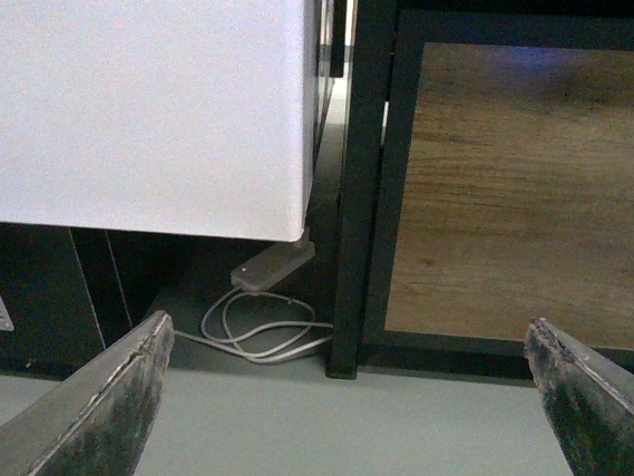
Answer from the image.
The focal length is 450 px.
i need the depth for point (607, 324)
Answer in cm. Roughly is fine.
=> About 66 centimeters.
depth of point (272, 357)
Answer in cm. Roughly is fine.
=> About 79 centimeters.
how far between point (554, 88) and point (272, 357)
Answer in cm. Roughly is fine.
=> About 59 centimeters.
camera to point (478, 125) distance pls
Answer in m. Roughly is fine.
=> About 0.53 meters.
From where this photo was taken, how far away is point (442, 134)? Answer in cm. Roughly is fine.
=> About 54 centimeters.
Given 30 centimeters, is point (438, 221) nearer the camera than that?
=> No.
